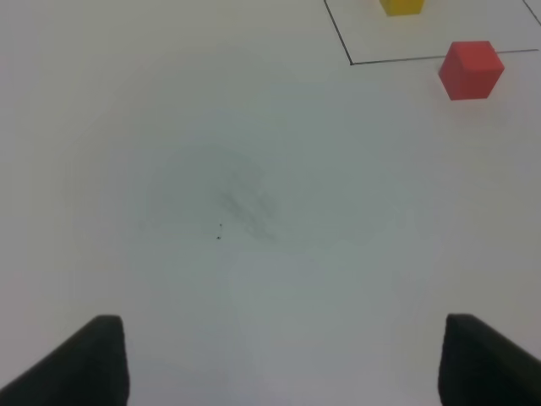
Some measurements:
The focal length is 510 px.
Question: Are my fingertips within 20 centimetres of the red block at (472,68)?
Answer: No

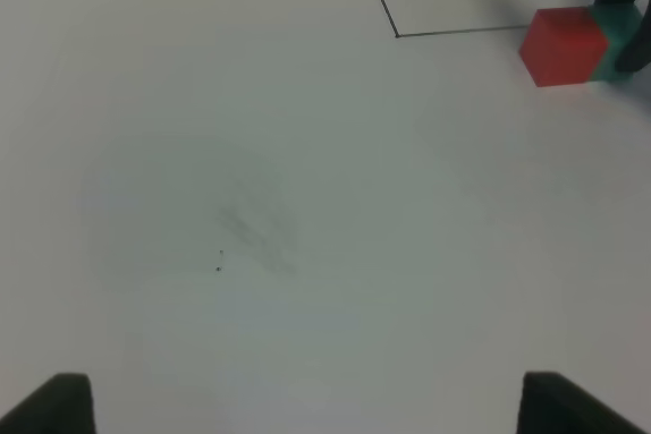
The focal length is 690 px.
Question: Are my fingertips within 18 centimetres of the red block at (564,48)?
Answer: No

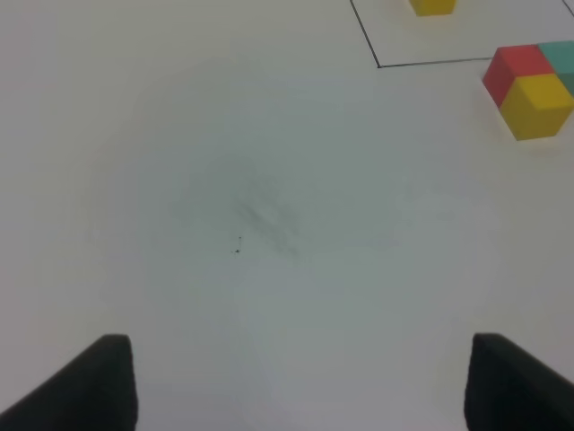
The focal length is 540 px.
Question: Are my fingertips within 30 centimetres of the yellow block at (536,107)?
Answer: No

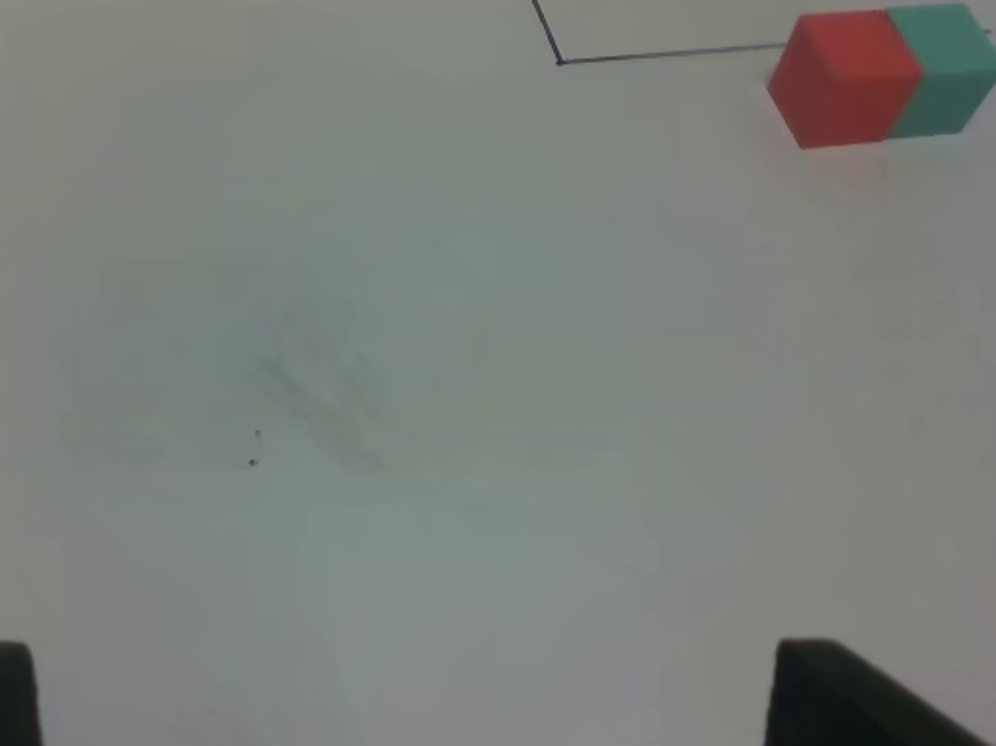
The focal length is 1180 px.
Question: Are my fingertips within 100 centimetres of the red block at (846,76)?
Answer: Yes

